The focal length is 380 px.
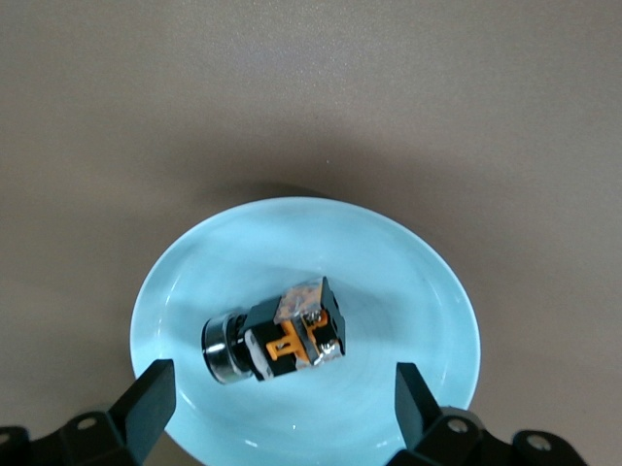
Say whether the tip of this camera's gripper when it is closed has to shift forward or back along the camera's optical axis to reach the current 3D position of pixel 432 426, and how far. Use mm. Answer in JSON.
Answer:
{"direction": "back", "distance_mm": 58}

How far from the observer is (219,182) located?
7.39 inches

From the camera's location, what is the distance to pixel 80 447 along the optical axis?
3.80 inches

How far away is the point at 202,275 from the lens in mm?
198

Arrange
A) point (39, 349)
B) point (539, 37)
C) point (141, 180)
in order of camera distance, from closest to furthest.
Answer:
point (539, 37) < point (141, 180) < point (39, 349)

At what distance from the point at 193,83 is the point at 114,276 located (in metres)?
0.113

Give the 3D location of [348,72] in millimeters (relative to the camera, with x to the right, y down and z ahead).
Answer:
(16, -73, 169)

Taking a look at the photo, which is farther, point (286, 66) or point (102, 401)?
point (102, 401)

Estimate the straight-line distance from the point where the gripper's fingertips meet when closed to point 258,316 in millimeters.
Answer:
31

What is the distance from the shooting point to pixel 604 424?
219 millimetres

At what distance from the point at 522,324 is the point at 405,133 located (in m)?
0.122

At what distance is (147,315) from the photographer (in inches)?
7.85

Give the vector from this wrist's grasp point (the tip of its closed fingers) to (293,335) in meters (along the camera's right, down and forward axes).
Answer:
(0.002, -0.014, 0.007)

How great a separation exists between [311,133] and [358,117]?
0.075ft

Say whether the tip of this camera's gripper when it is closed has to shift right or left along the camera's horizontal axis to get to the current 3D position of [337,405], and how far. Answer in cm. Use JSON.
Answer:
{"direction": "right", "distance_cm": 2.5}

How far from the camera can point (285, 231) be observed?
18.9 centimetres

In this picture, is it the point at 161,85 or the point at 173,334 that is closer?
the point at 161,85

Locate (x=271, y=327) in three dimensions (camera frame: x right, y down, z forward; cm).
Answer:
(-1.9, 4.3, 17.2)

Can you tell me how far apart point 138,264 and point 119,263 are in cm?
1.1

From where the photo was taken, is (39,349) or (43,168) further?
(39,349)

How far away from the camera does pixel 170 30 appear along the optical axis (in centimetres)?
16.7

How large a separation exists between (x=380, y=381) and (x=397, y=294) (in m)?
0.055

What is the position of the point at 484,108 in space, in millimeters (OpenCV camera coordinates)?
(78, -58, 171)

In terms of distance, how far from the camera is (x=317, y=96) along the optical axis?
173mm

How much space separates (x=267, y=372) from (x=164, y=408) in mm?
50

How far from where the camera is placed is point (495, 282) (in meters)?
0.196

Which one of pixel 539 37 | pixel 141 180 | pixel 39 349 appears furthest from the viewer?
pixel 39 349
